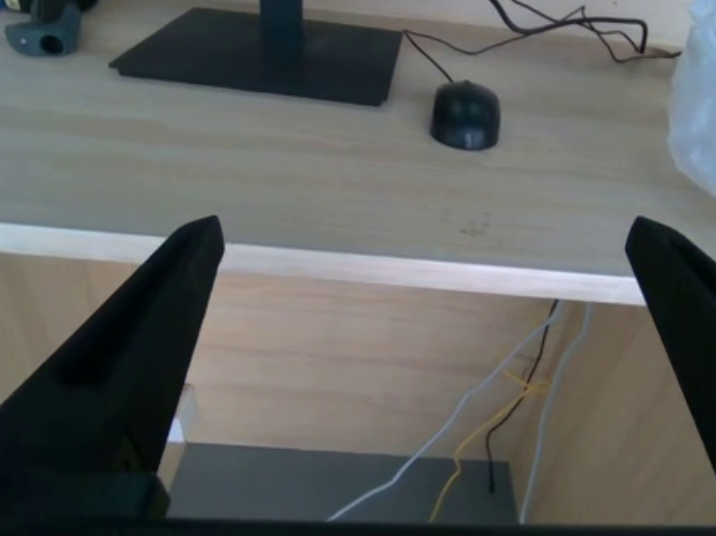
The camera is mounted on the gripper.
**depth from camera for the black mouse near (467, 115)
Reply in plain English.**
Its depth is about 39.1 cm.

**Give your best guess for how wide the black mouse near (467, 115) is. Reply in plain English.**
About 5.0 cm, judging by the image.

